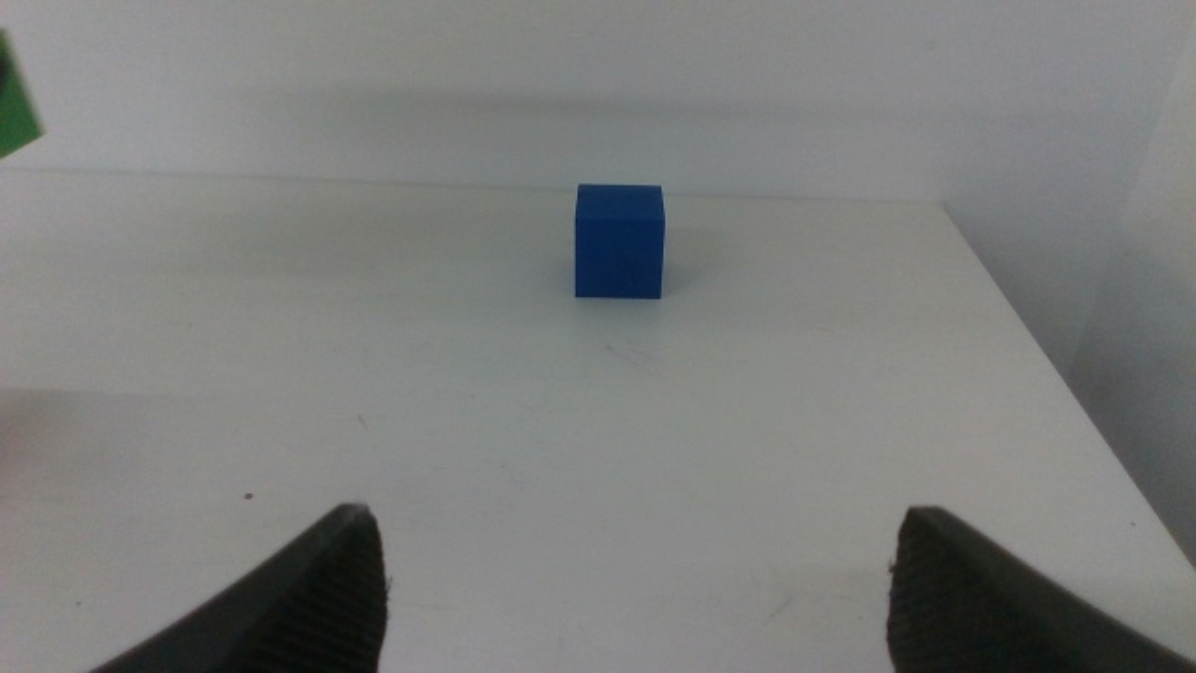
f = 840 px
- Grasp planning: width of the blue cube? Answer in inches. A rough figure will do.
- approx. 2 inches
